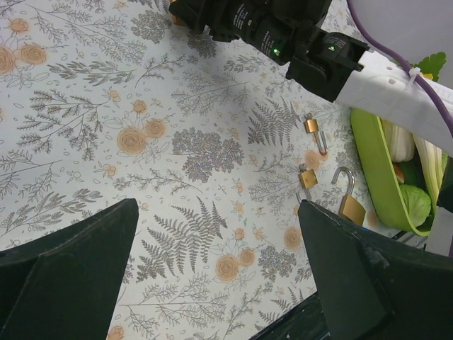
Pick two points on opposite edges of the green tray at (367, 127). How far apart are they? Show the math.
True size ≈ 29.1 cm
Edge pixels: (351, 113), (411, 231)
Size in pixels = √((411 − 351)² + (231 − 113)²) = 132 px
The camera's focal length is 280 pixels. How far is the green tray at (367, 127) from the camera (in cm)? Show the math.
Depth = focal length × true size ÷ size in pixels = 280 × 29.1 ÷ 132 = 61.7 cm
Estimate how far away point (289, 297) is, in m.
0.477
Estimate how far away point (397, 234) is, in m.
0.689
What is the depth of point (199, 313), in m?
0.392
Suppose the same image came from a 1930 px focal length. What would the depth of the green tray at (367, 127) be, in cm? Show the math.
Depth = focal length × true size ÷ size in pixels = 1930 × 29.1 ÷ 132 = 425.5 cm
